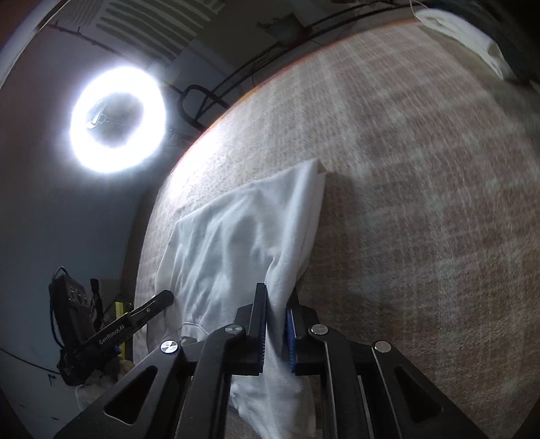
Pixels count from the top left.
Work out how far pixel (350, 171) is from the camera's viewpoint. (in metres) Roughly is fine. 0.13 metres
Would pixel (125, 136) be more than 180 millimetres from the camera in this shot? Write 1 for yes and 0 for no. 1
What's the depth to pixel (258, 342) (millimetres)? 72 millimetres
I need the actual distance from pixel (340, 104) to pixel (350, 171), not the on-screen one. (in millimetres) 84 millimetres
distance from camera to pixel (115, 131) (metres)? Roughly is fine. 0.35 metres
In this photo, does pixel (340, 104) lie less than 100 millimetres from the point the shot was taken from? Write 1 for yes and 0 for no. 0
